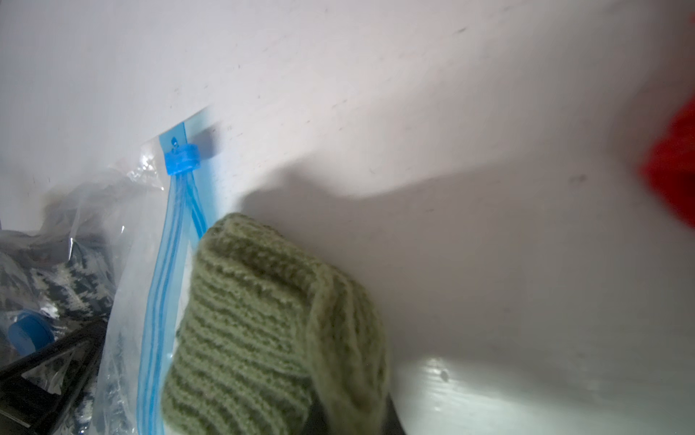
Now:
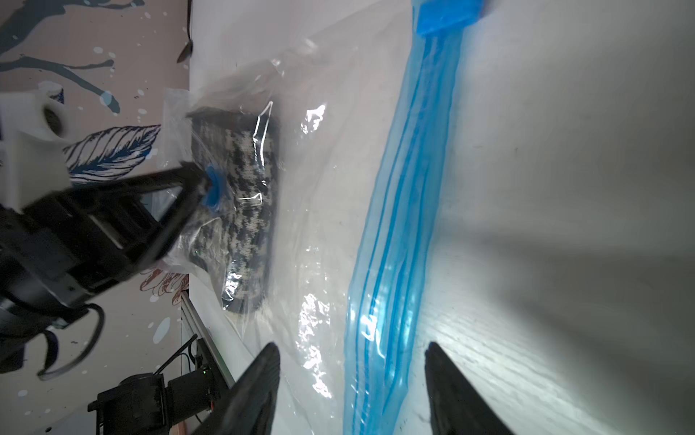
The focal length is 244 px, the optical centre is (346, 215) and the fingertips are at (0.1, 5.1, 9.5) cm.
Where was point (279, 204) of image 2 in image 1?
[107, 328]
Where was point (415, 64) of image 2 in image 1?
[172, 197]
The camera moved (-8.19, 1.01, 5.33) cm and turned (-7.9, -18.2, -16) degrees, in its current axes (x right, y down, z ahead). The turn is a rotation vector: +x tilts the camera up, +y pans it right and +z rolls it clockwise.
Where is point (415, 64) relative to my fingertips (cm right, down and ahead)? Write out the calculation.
In image 1: (172, 197)
Lens distortion: small
Without the rotation = (172, 197) rotated by (7.9, 18.2, 16) degrees = (280, 136)
Disparity in x = 280 − 415 = -135 px
Pixels from centre = 280 − 346 = -66 px
Depth = (focal length × move right − pixels from centre × move ahead) ÷ disparity = (244 × (-8.19) − (-66) × 5.33) ÷ (-135) = (-1998.36 − (-351.78)) ÷ (-135) = -1646.58 ÷ (-135) = 12.2 cm
Right of the camera ≈ 3.4 cm
Down from the camera ≈ -7.0 cm
Offset = (right, down, depth) − fingertips = (3.4, -7.0, 12.2) − (0.1, 5.1, 9.5) = (3.3, -12.1, 2.7) cm
If I closed now, would that point be between the fingertips? no
